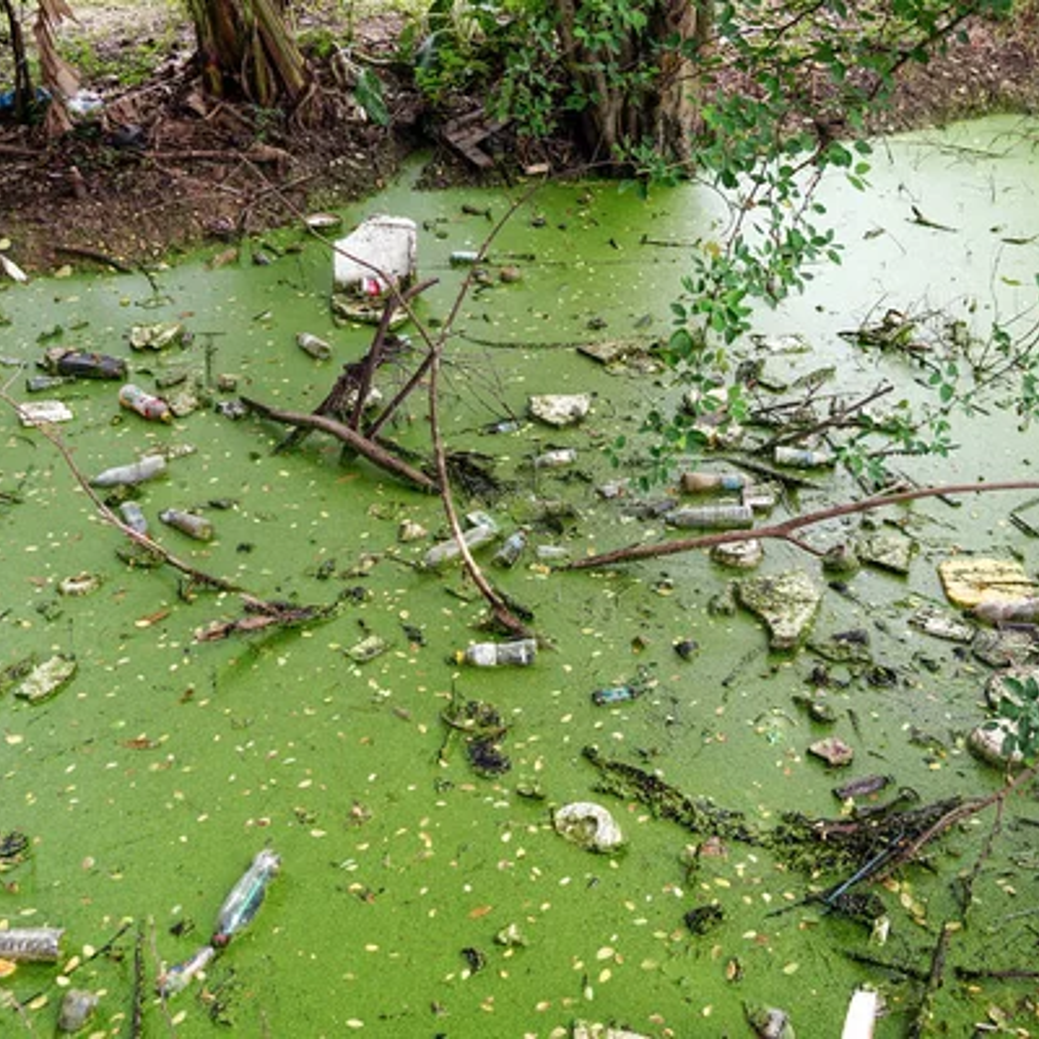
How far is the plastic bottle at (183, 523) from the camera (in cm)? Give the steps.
Endpoints: (160, 514), (214, 532)
True size ≈ 14.0 cm
Apparent size = √((214 − 160)² + (532 − 514)²) = 57 px
Focal length ≈ 1070 px
Distance = focal length × true size / apparent size = 1070 × 14.0 / 57 = 262.8 cm
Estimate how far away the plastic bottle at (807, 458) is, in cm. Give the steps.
Endpoints: (772, 455), (835, 461)
True size ≈ 17.2 cm
Apparent size = √((835 − 772)² + (461 − 455)²) = 63 px
Distance = focal length × true size / apparent size = 1070 × 17.2 / 63 = 292.1 cm
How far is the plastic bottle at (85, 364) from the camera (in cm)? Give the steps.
Endpoints: (42, 360), (128, 370)
True size ≈ 26.0 cm
Apparent size = √((128 − 42)² + (370 − 360)²) = 87 px
Distance = focal length × true size / apparent size = 1070 × 26.0 / 87 = 319.8 cm
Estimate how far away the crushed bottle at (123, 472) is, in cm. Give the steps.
Endpoints: (90, 484), (167, 459)
True size ≈ 21.2 cm
Apparent size = √((167 − 90)² + (484 − 459)²) = 81 px
Distance = focal length × true size / apparent size = 1070 × 21.2 / 81 = 280.0 cm
